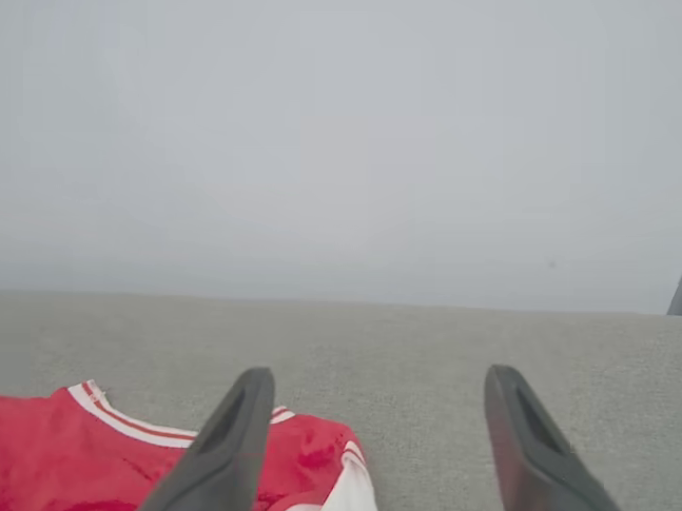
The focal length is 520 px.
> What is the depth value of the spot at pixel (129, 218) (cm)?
64.2 centimetres
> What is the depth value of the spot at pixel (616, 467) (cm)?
30.3 centimetres
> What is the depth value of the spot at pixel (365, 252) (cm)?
61.4 centimetres
